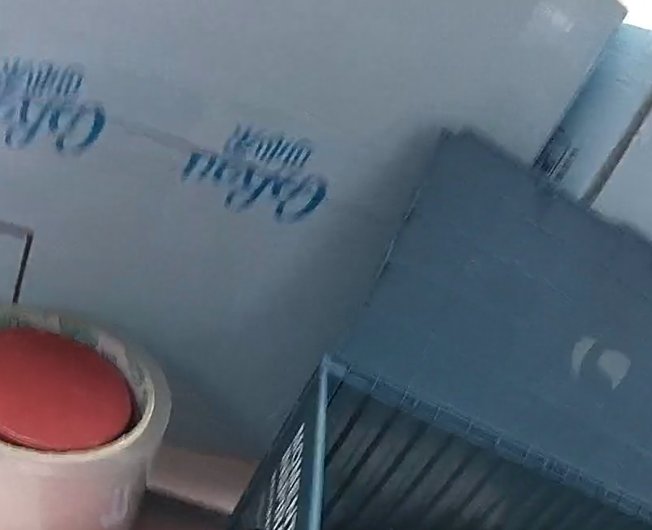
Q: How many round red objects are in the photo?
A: There is one round red object.
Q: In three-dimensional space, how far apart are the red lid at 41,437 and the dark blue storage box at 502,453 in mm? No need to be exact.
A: 157 mm
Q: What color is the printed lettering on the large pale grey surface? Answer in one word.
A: Blue
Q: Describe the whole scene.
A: A large pale grey surface with blue upside-down lettering fills the background, and a dark blue box with a pale two-part oval logo stands at the lower right. At the lower left, a round red object sits inside a pale, translucent ring that looks like a roll of tape.
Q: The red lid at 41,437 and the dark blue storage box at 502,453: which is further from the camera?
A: the dark blue storage box
